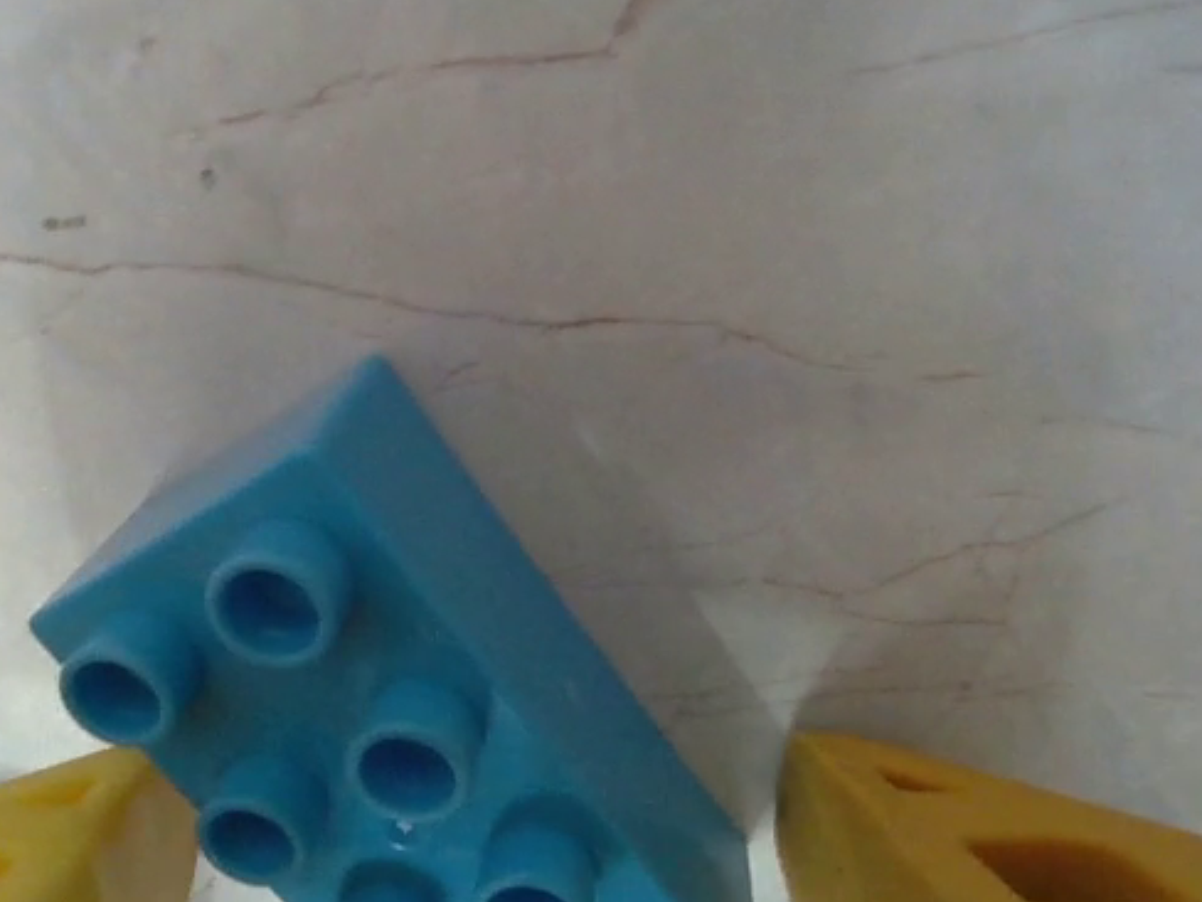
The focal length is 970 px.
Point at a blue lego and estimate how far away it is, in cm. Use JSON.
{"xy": [318, 627], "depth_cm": 6.7}
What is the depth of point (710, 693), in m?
0.092
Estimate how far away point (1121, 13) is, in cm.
6.4
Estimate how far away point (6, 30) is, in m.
0.077
